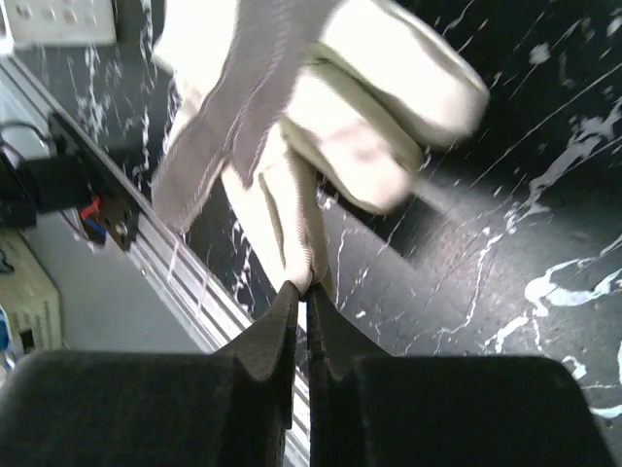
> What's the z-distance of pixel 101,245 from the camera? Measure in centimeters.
48.6 cm.
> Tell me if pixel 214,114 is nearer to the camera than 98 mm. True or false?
False.
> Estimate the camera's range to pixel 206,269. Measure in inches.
13.7 in.
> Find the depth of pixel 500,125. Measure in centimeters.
16.5 cm.
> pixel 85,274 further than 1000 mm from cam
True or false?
False.
